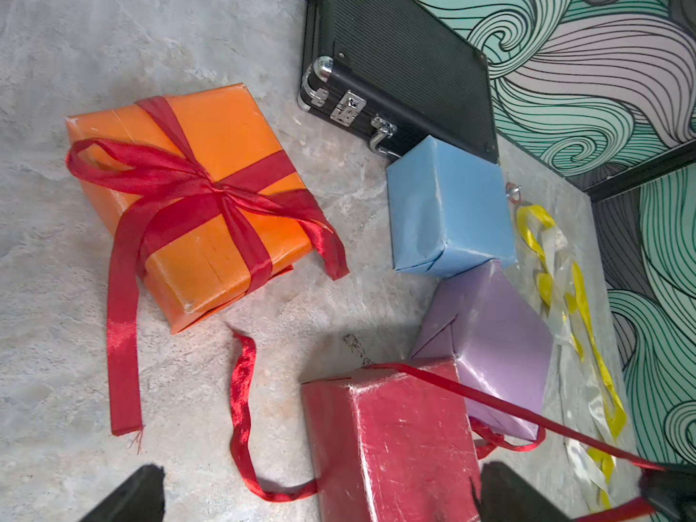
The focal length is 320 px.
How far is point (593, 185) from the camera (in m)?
0.772
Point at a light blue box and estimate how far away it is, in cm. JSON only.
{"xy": [446, 187], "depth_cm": 35.8}
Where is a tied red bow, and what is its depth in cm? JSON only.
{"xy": [182, 197], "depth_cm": 21.4}
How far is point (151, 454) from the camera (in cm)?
24.1
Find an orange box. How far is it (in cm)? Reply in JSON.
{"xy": [199, 277], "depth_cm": 20.8}
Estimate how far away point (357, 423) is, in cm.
24.3
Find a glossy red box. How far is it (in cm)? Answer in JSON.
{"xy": [389, 430], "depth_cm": 25.6}
